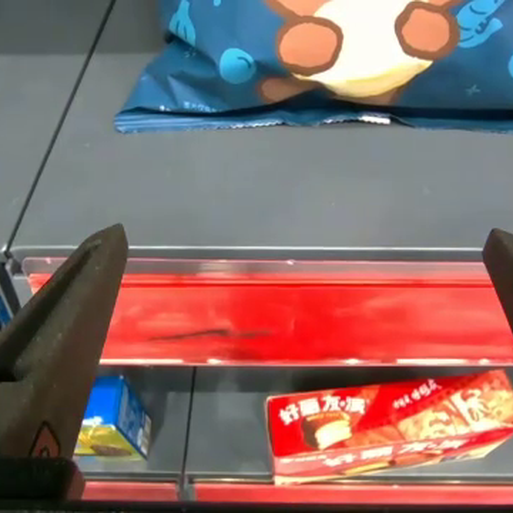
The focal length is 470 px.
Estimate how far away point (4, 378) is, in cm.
7.8
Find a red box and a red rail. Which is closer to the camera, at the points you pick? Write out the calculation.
Red box: at (392, 419), depth: about 42.7 cm
Red rail: at (292, 321), depth: about 17.7 cm
Comparison: 17.7 < 42.7
Closer to the camera: red rail
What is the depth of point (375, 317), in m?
0.176
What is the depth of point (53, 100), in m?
0.225
